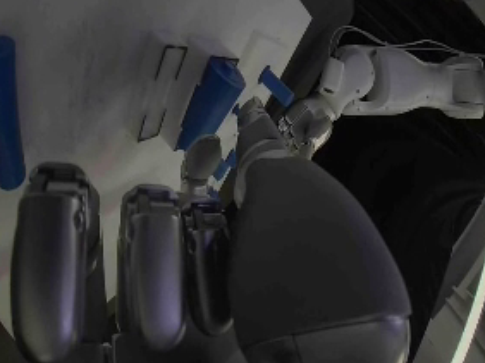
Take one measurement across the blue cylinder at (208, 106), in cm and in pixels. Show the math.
Actual size ≈ 2.6 cm
Edges: (190, 98), (226, 115)
Size in pixels = √((226 − 190)² + (115 − 98)²) = 40 px
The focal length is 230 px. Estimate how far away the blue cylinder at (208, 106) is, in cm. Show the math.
Distance from the camera = focal length × actual size / size in pixels = 230 × 2.6 / 40 = 14.9 cm
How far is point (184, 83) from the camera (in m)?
0.143
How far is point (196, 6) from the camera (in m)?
0.128
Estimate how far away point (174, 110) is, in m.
0.152
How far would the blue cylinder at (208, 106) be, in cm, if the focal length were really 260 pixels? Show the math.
Distance from the camera = focal length × actual size / size in pixels = 260 × 2.6 / 40 = 16.9 cm
